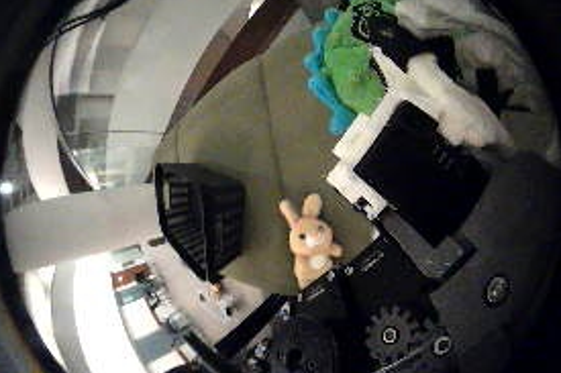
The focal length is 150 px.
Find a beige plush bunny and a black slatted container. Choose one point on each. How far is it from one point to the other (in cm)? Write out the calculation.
Beige plush bunny: pixel (313, 247), depth ≈ 26.0 cm
Black slatted container: pixel (184, 200), depth ≈ 59.0 cm
Offset across the image ≈ 48.3 cm
Depth offset = 59.0 − 26.0 = 33.0 cm
Straight-line distance = √(offset across the image² + depth offset²) = √(48.3² + 33.0²) = 58.5 cm
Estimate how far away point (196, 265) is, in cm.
41.7
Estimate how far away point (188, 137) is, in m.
0.58
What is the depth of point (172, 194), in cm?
53.9
